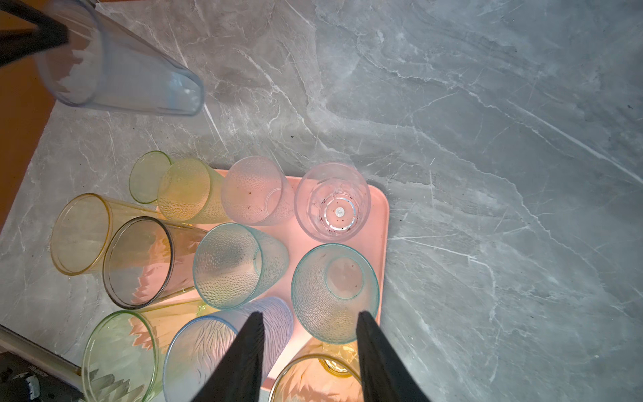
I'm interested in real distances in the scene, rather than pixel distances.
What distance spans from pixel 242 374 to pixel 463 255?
0.306 metres

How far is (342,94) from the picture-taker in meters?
0.373

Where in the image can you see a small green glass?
[150, 177]

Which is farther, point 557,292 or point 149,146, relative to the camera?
point 149,146

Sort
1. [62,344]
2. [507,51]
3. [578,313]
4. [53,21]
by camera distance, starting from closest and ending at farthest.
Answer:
[53,21], [578,313], [507,51], [62,344]

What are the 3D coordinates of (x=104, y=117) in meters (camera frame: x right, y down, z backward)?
(-0.453, -0.159, -0.485)

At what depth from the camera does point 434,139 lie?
32.5 centimetres

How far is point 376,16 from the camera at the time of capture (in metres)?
0.389

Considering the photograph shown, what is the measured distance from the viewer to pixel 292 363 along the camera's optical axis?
0.175m

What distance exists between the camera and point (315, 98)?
15.03 inches

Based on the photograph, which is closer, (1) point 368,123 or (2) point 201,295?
(2) point 201,295

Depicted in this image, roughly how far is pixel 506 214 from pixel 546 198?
5.0 centimetres

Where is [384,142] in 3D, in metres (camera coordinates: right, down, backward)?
(0.106, -0.075, -0.340)

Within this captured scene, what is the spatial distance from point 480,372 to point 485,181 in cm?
21.5

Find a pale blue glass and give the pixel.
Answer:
(132, 83)

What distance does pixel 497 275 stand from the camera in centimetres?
27.6

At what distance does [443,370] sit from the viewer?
0.879ft

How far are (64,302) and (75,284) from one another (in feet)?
0.111

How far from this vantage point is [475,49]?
13.37 inches
